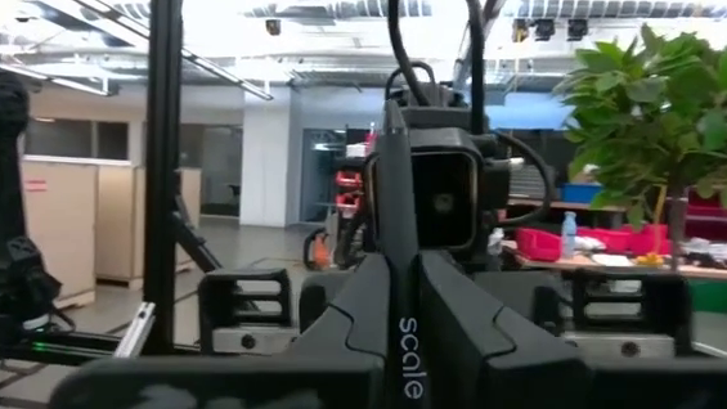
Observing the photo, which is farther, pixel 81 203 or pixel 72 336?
pixel 81 203

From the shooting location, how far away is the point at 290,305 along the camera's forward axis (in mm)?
181

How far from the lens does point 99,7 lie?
3895 millimetres

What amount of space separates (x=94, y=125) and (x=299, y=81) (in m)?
2.421

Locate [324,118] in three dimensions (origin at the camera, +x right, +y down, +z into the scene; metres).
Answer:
(-0.506, -1.118, 5.418)

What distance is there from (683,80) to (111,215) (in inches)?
158.95

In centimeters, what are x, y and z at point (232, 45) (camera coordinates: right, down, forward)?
(-154.1, -186.4, 482.4)

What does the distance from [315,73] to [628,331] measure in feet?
17.994

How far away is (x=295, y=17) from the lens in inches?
169.78

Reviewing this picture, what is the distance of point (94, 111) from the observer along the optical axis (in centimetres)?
465.7

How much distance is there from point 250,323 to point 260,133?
5.552 m

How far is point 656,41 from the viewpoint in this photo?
1.247 feet

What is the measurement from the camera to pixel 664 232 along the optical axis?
2.257m

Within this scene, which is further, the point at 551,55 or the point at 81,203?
the point at 551,55

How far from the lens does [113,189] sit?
353.5 cm

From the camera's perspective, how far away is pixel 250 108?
5459mm

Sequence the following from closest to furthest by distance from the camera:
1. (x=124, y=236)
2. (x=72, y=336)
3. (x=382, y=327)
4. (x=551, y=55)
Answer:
(x=382, y=327) → (x=72, y=336) → (x=124, y=236) → (x=551, y=55)

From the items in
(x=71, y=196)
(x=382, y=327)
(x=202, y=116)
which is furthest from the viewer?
(x=202, y=116)

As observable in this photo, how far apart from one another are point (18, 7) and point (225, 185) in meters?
2.707

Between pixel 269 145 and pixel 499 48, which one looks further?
pixel 269 145

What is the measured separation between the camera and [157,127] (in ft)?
1.837

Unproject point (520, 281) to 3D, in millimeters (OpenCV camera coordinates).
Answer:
(53, 26, 142)

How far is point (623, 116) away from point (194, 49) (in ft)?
17.274
